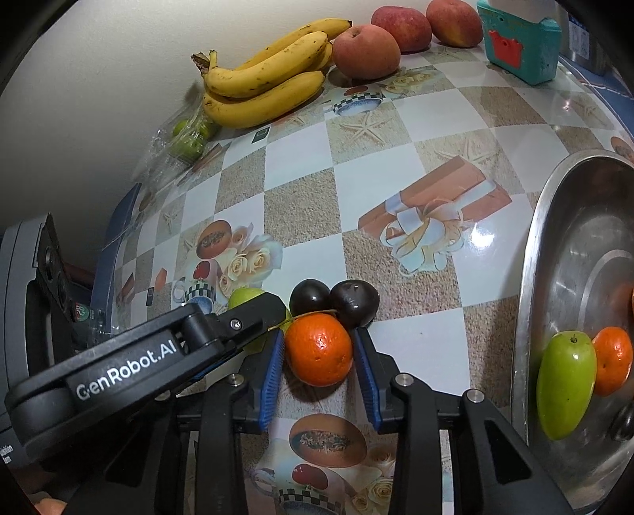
Camera-to-orange seen at <319, 349> range in cm? Number only.
=> 10.9
In this image, which is closer: pixel <141, 241> or pixel <478, 205>?
=> pixel <478, 205>
Give an estimate of the distance between the orange seen at <319, 349> and the bananas seen at <266, 83>. Report lengths in cm. Number only.
=> 26.5
Which is farther away in this picture, pixel <141, 193> or the bananas seen at <266, 83>?
=> pixel <141, 193>
